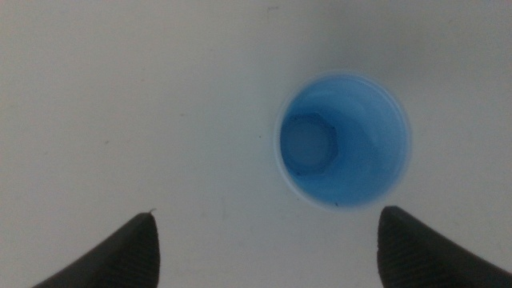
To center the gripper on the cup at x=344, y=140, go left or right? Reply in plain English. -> To center on the cup at x=344, y=140, the arm must translate right.
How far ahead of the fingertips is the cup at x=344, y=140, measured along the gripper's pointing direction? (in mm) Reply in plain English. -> Along the gripper's pointing direction, the cup at x=344, y=140 lies ahead of the fingertips by 137 mm.
